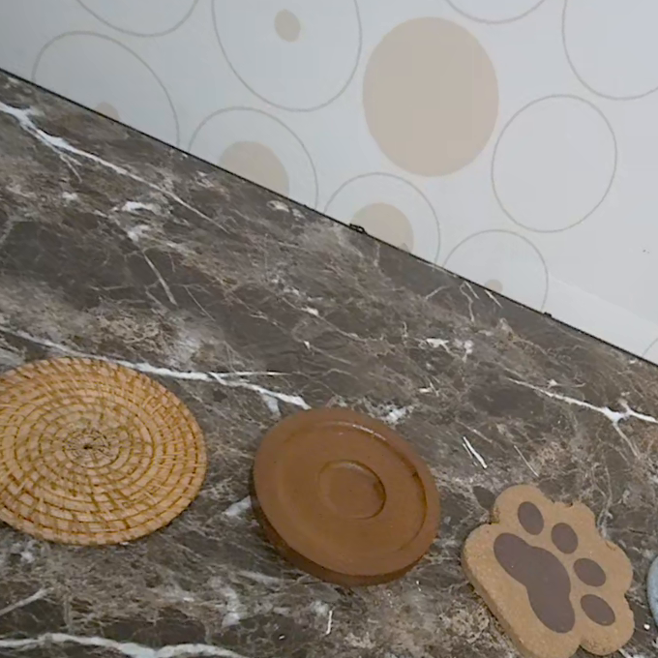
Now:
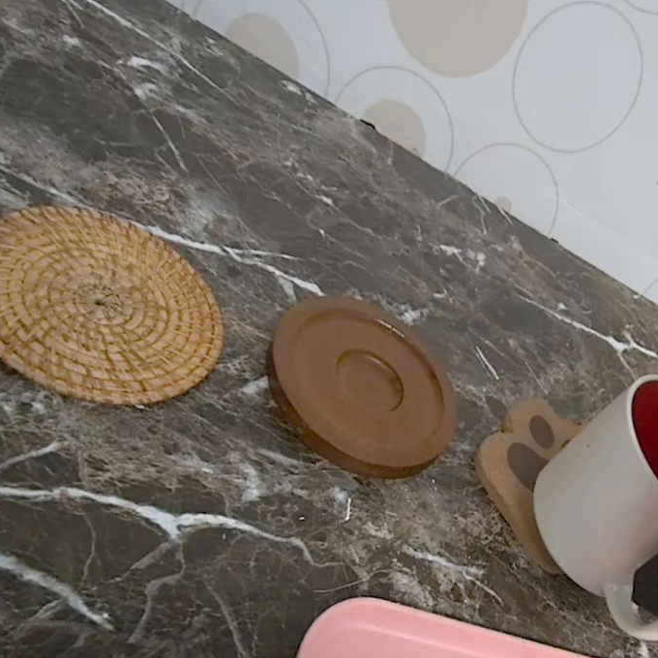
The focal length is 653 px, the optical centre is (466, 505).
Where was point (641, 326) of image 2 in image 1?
[638, 392]
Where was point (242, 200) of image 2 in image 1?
[229, 324]
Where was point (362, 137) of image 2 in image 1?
[349, 244]
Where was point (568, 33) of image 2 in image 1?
[540, 125]
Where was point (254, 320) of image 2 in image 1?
[238, 442]
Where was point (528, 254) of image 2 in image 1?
[518, 334]
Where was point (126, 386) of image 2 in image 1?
[110, 526]
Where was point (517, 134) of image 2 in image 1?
[500, 221]
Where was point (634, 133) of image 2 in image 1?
[615, 207]
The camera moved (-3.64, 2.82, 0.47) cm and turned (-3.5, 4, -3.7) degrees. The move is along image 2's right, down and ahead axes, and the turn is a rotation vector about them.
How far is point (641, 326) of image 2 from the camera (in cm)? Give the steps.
Same point in image 1: (638, 392)
Lens distortion: small, but non-square pixels can throw off triangulation
Depth by eye ≈ 58.7 cm
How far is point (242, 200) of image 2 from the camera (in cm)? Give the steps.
Same point in image 1: (229, 324)
Lens distortion: small, but non-square pixels can throw off triangulation
Depth by eye ≈ 38.7 cm
